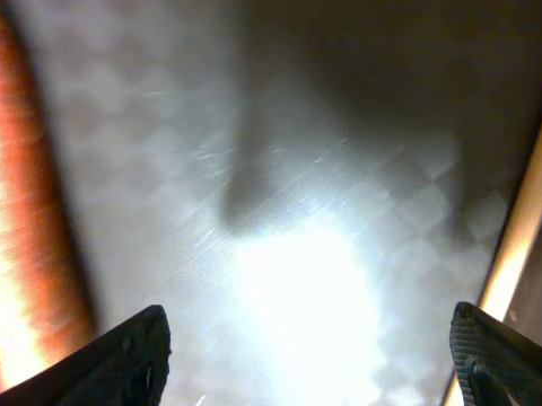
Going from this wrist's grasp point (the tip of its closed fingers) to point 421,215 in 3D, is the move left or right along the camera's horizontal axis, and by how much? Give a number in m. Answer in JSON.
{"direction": "right", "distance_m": 0.038}

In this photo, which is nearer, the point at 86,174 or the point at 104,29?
the point at 104,29

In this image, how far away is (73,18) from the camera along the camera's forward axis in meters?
0.105

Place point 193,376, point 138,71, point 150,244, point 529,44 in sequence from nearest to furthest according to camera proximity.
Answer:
point 529,44
point 138,71
point 150,244
point 193,376

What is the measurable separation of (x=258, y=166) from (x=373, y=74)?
4.2cm

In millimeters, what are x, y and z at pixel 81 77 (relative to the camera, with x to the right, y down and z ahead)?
(-55, -37, 112)

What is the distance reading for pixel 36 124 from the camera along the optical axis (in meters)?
0.116

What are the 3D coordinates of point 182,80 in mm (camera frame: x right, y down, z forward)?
(-25, -35, 106)

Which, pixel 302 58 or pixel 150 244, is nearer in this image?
pixel 302 58

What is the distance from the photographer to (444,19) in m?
0.087

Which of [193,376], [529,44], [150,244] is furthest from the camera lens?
[193,376]

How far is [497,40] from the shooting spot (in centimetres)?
8.6

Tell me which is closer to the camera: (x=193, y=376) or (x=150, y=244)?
(x=150, y=244)

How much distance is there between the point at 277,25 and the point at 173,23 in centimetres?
2.8

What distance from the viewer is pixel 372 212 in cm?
11.0

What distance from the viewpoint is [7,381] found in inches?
5.14

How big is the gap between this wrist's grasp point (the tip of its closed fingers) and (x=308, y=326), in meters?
0.040

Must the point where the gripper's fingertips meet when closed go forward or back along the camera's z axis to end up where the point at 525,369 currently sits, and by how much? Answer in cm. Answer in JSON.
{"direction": "back", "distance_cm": 3.4}

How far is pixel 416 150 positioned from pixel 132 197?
91 millimetres

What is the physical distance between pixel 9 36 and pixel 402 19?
0.106 meters

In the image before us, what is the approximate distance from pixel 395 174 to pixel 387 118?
1.6 cm

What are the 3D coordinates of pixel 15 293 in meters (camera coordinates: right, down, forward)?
(-0.078, 0.028, 0.119)

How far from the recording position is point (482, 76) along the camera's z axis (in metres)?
0.090

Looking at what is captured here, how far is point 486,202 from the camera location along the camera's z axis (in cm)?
10.2

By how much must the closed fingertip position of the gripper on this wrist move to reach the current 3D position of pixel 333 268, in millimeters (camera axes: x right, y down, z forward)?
(13, -12, 27)

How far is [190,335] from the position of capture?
14.6 centimetres

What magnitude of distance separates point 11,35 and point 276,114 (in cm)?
7.6
